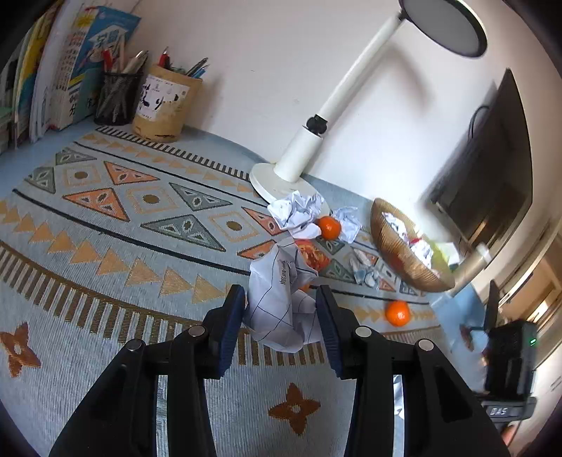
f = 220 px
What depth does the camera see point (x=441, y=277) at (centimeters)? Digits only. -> 39.5
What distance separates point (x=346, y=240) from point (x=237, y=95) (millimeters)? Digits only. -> 330
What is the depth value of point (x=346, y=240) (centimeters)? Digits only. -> 34.3
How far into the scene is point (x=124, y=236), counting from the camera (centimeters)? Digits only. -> 15.2
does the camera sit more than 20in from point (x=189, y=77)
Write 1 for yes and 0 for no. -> 0
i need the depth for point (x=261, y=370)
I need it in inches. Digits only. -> 5.3
